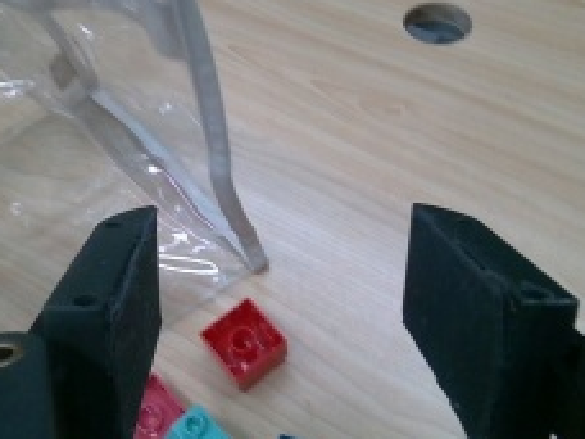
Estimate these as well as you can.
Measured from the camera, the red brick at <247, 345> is 0.280 metres away.
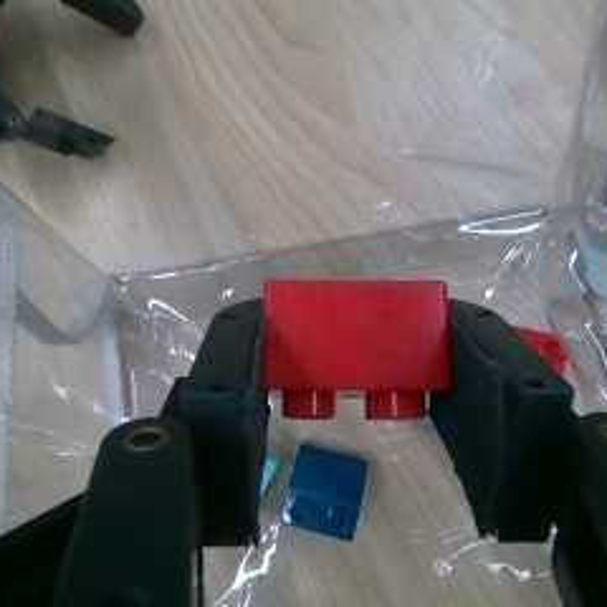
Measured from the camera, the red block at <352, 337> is 0.095 metres away.
